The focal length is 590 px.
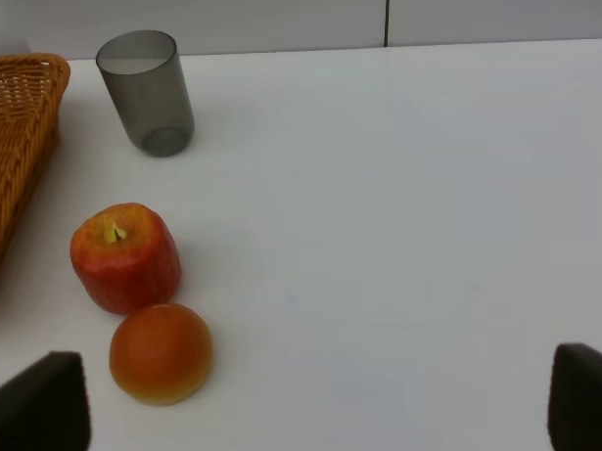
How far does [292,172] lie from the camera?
0.526 m

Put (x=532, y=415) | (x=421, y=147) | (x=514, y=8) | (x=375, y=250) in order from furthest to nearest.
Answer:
(x=514, y=8), (x=421, y=147), (x=375, y=250), (x=532, y=415)

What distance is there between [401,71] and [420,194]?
7.07 inches

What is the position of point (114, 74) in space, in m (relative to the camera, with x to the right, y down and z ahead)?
(-0.151, -0.121, 0.479)

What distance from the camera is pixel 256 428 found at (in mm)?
374

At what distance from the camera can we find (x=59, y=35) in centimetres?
65.4

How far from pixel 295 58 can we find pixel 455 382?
1.331ft

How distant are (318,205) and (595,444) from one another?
1.295 feet

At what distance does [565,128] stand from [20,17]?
0.565 meters

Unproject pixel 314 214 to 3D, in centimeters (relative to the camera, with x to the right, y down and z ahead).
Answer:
(1.1, -0.9, 48.9)

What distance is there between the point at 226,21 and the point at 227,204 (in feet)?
0.784

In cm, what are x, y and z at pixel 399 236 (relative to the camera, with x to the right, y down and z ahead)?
(7.8, 0.9, 46.7)

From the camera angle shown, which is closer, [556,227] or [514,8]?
[556,227]

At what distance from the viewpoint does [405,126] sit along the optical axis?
1.828ft

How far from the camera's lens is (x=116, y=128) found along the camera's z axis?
1.929 ft

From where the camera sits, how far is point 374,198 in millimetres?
497

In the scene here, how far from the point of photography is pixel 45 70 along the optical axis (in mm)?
559

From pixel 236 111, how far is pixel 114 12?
0.176 metres

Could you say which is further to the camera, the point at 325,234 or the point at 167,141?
the point at 167,141

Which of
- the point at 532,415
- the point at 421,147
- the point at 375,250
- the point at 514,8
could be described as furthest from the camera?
the point at 514,8

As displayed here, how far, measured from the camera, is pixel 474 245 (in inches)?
17.94

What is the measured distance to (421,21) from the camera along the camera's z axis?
24.68 inches

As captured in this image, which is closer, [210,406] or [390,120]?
[210,406]
